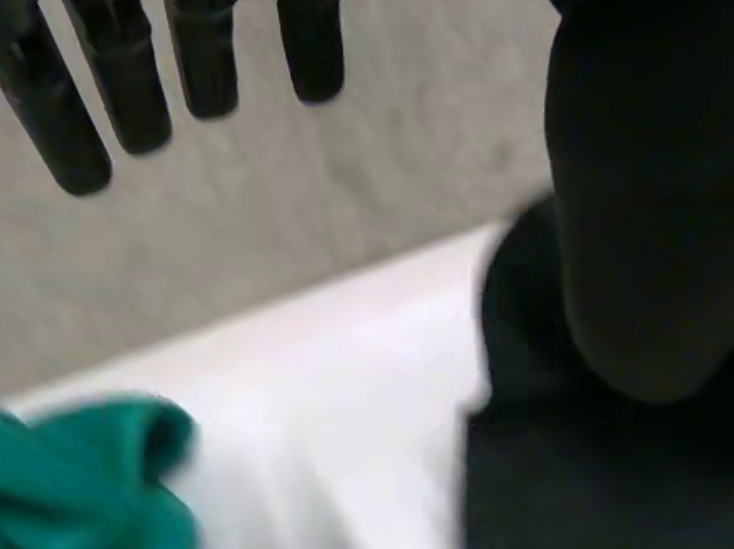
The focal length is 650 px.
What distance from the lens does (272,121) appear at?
2.193ft

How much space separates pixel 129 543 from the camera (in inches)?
10.60

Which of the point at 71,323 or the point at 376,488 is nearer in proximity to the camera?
the point at 376,488

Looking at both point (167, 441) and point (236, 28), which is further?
point (236, 28)

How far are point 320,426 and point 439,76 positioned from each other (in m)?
0.468

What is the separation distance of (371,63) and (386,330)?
0.326m

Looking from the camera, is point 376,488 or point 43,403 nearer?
point 376,488

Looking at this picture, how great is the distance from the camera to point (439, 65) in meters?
0.716

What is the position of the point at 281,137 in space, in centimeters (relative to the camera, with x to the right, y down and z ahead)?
(-9.0, -14.2, 67.4)

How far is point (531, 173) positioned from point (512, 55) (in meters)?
0.135

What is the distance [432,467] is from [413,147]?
473mm

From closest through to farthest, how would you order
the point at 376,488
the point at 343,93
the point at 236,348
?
1. the point at 376,488
2. the point at 236,348
3. the point at 343,93

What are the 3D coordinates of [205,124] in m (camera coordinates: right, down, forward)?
(-0.163, -0.151, 0.646)

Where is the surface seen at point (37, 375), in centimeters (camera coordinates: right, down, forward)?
(-33.6, 10.2, 63.1)

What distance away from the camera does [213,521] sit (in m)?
0.310

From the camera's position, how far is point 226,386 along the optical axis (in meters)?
0.485

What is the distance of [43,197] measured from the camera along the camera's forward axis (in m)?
0.607

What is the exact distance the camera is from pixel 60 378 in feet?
2.097

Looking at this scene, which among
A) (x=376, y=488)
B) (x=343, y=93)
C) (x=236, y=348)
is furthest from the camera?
(x=343, y=93)

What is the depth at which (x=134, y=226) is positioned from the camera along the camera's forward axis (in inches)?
25.18

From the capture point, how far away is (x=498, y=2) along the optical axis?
0.727 metres

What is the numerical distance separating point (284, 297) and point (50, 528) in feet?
1.473

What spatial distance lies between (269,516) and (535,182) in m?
0.579
